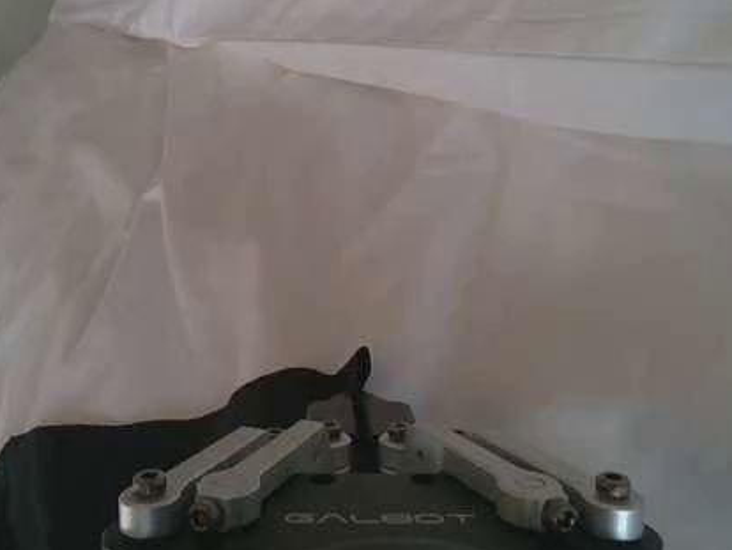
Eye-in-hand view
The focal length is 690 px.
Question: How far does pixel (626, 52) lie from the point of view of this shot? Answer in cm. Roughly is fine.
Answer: I'd say 17 centimetres.

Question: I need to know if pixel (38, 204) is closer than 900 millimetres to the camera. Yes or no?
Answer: Yes.

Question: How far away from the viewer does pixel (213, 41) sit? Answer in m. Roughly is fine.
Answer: It's about 0.50 metres away.

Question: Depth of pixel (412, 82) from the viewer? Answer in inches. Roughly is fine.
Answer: It's 11 inches away.

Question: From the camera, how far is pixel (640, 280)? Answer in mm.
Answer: Its depth is about 179 millimetres.

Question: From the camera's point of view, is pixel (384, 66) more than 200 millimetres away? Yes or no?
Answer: Yes.

